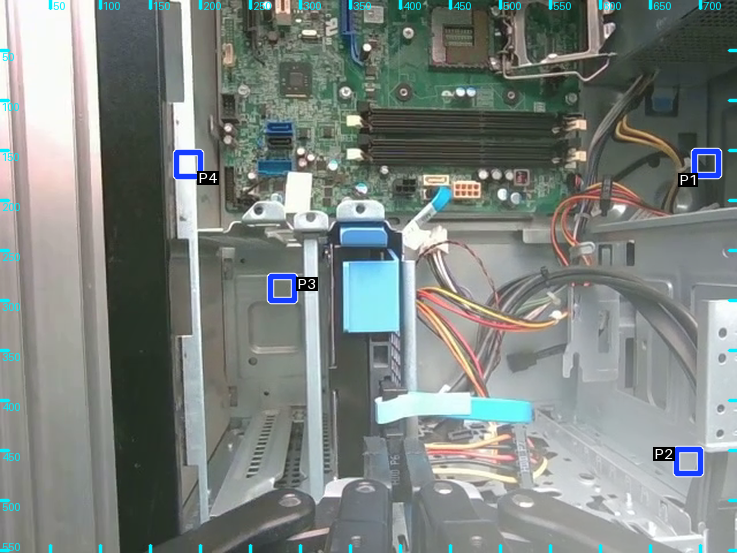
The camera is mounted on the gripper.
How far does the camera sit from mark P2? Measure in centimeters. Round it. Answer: about 23 centimeters
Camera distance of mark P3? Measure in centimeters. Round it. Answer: about 32 centimeters
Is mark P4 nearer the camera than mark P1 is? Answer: yep
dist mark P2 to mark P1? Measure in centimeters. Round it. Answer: about 23 centimeters
